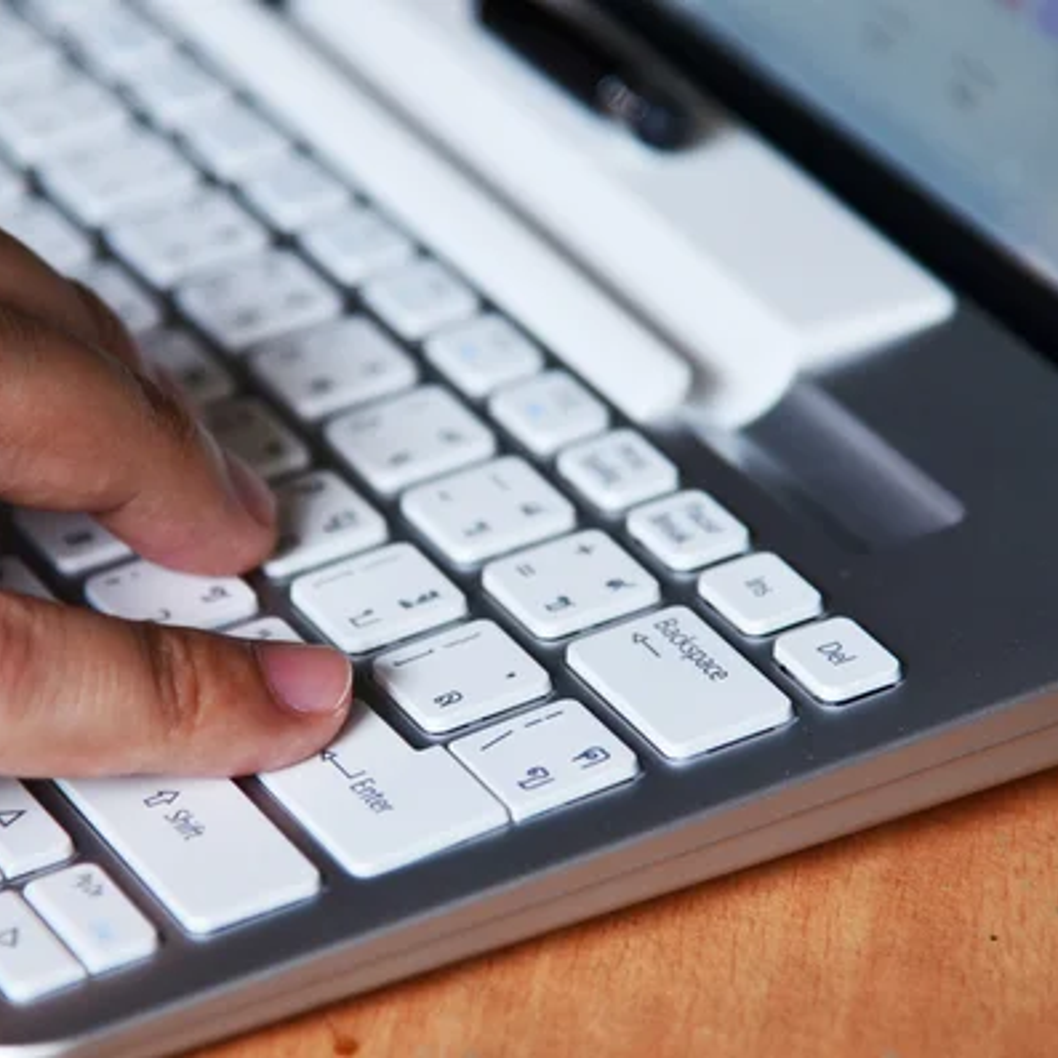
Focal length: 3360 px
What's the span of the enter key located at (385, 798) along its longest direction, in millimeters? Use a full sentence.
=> Based on the photo, the length of the enter key located at (385, 798) is estimated at 23 millimeters.
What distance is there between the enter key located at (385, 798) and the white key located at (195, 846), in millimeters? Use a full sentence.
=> A straight line from the enter key located at (385, 798) to the white key located at (195, 846) would be 18 millimeters long.
